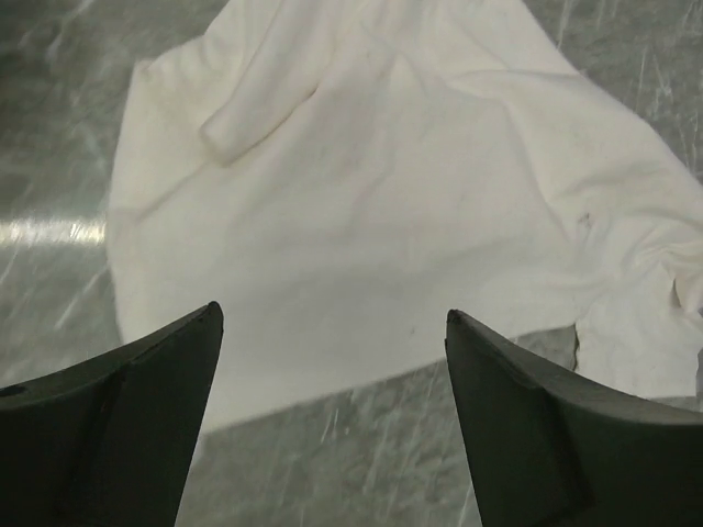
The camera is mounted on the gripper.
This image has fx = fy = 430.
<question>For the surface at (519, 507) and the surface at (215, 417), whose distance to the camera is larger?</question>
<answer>My answer is the surface at (215, 417).</answer>
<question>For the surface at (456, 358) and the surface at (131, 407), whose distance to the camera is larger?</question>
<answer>My answer is the surface at (456, 358).</answer>
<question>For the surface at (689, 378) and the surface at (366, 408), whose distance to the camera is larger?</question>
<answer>My answer is the surface at (689, 378).</answer>
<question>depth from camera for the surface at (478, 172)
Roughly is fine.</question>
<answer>Somewhere near 390 millimeters.</answer>
